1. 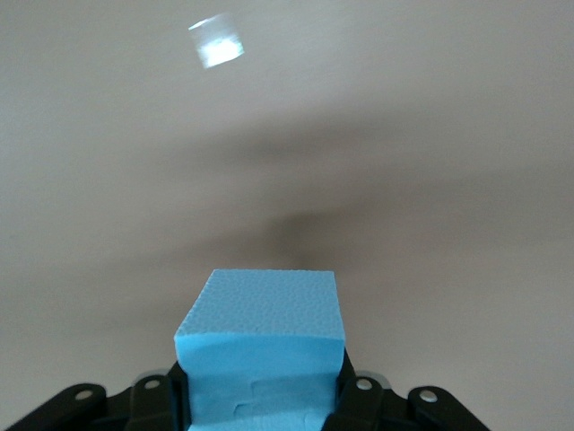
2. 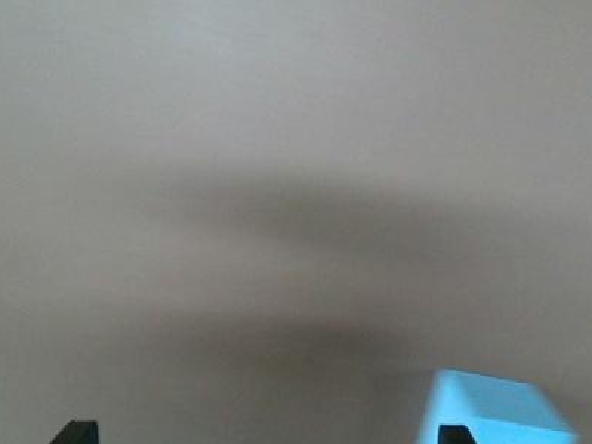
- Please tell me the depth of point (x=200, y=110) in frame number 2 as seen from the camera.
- From the lens, point (x=200, y=110) in frame number 2 is about 32.5 centimetres away.
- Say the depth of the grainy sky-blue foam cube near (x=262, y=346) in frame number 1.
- The distance from the camera to the grainy sky-blue foam cube near (x=262, y=346) in frame number 1 is 11.8 centimetres.
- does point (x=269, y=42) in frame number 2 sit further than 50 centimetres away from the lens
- no
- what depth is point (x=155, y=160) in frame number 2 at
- Relative to the camera, point (x=155, y=160) in frame number 2 sits at a depth of 33.1 centimetres.
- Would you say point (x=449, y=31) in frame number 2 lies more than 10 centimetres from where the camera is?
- yes
